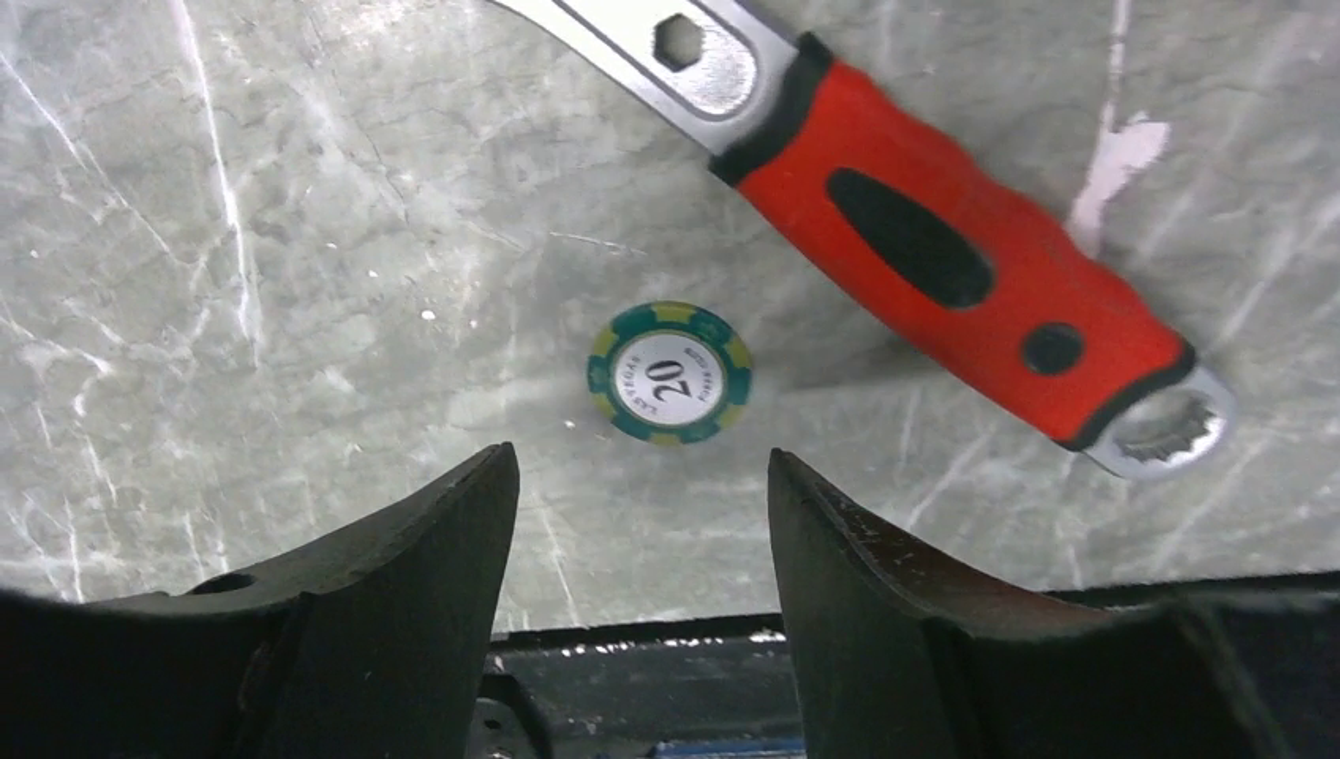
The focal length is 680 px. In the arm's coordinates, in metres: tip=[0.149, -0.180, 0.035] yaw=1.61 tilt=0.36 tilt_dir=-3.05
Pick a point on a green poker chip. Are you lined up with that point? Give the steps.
Green poker chip: at (667, 364)
Going straight down, the gripper lands at: (647, 398)
Error right in the image ≈ 0.004 m
Error up in the image ≈ 0.011 m
Image right, in the arm's axes = (cos(yaw), sin(yaw)) = (cos(1.61), sin(1.61)) = (-0.039, 0.999)
Image up, in the arm's axes = (-sin(yaw), cos(yaw)) = (-0.999, -0.039)
Move = error right · image right + error up · image up = 0.004 · (-0.039, 0.999) + 0.011 · (-0.999, -0.039) = (-0.011, 0.004) m
New position = tip + move = (0.149, -0.180) + (-0.011, 0.004) = (0.138, -0.176) m
Distance to move = √((-0.011)² + 0.004²) = 0.012 m
Lined up (within 0.02 m)? 0.012 < 0.02, so yes
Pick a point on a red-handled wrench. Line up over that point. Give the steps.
Red-handled wrench: at (937, 245)
Going straight down, the gripper lands at: (647, 398)
Error right in the image ≈ 0.057 m
Error up in the image ≈ 0.048 m
Image right, in the arm's axes = (cos(yaw), sin(yaw)) = (cos(1.61), sin(1.61)) = (-0.039, 0.999)
Image up, in the arm's axes = (-sin(yaw), cos(yaw)) = (-0.999, -0.039)
Move = error right · image right + error up · image up = 0.057 · (-0.039, 0.999) + 0.048 · (-0.999, -0.039) = (-0.050, 0.055) m
New position = tip + move = (0.149, -0.180) + (-0.050, 0.055) = (0.099, -0.125) m
Distance to move = √((-0.050)² + 0.055²) = 0.074 m
Lined up before the move (within 0.02 m)? 0.074 ≥ 0.02, so no
